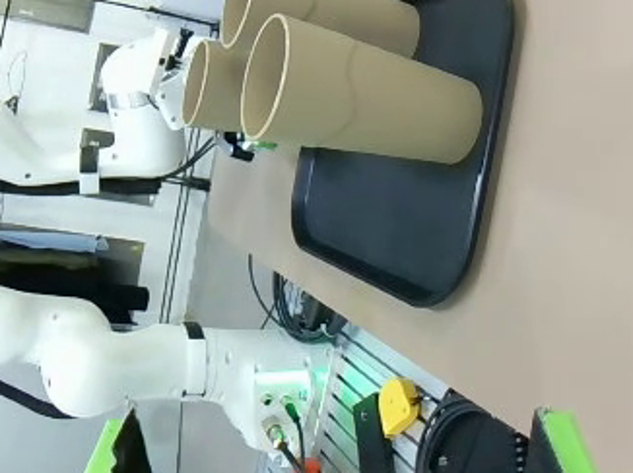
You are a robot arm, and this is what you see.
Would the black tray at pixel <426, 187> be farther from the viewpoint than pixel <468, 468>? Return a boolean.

false

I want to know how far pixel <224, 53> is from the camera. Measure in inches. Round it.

Approximately 24 inches.

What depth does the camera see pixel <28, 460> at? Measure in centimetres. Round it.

It's roughly 422 centimetres from the lens.

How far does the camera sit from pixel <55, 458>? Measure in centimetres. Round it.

It's about 429 centimetres away.

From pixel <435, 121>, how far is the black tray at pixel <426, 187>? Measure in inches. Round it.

I'd say 3 inches.

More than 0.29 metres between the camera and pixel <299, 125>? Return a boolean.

true

